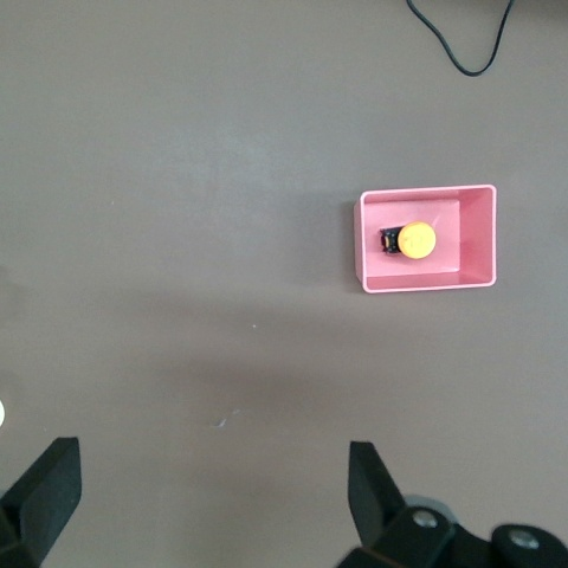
The lateral shift required before the jaws line up with the yellow button is 0.190m to the right.
In my own camera frame, to point at the yellow button I have to go up.
The axial distance from the jaws to the yellow button is 0.321m.
